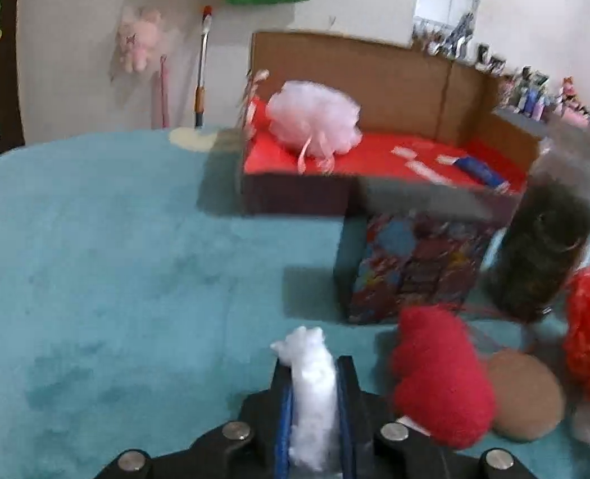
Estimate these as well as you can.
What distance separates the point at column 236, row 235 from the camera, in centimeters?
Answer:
~23.1 cm
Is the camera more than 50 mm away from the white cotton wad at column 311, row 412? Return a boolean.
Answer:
true
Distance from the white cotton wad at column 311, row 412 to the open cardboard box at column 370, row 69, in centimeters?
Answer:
~45.4 cm
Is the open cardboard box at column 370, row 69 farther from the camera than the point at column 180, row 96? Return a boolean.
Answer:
false
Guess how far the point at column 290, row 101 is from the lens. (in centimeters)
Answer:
~32.4 cm
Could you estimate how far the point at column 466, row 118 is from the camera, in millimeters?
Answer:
~471 mm
